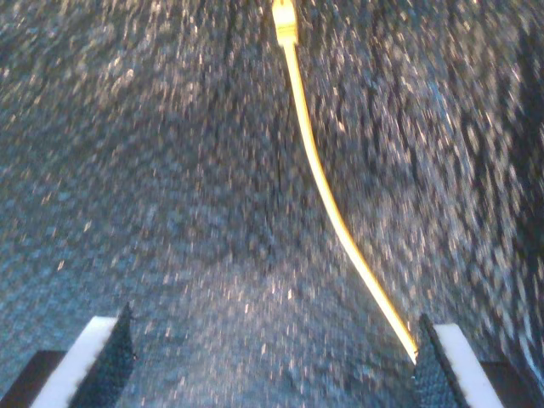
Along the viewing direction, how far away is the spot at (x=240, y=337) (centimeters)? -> Depth: 31.8 cm.
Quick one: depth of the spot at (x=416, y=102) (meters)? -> It's roughly 0.299 m from the lens.
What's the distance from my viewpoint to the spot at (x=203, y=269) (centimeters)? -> Its depth is about 31.2 cm.
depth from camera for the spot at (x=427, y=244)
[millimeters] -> Depth: 314 mm.
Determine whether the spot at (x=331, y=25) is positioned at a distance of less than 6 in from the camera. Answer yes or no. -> No
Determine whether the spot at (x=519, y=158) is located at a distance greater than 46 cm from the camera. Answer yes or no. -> No
